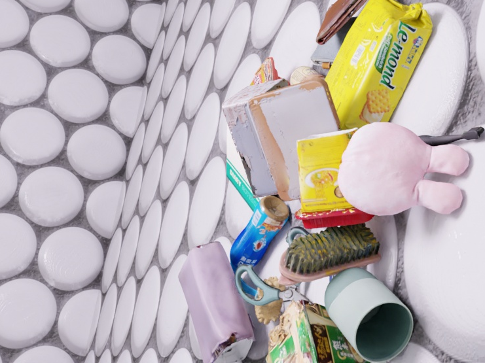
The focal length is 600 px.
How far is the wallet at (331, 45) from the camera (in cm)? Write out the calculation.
Edges: (353, 17), (327, 64)
Physical size parallel to the image plane ≈ 9.9 cm
Size in the image = √((353 - 327)² + (64 - 17)²) = 54 px
Distance from the camera = focal length · physical size / size in the image = 600 · 9.9 / 54 = 110.0 cm
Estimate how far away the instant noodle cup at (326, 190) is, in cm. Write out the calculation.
Edges: (334, 131), (334, 226)
Physical size parallel to the image plane ≈ 13.5 cm
Size in the image = 226 - 131 = 95 px
Distance from the camera = focal length · physical size / size in the image = 600 · 13.5 / 95 = 85.3 cm
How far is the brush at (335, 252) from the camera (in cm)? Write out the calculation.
Edges: (280, 267), (380, 244)
Physical size parallel to the image plane ≈ 14.2 cm
Size in the image = √((380 - 280)² + (267 - 244)²) = 103 px
Distance from the camera = focal length · physical size / size in the image = 600 · 14.2 / 103 = 82.7 cm
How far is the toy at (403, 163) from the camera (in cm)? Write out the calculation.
Edges: (339, 166), (469, 166)
Physical size parallel to the image plane ≈ 16.4 cm
Size in the image = 469 - 339 = 130 px
Distance from the camera = focal length · physical size / size in the image = 600 · 16.4 / 130 = 75.7 cm
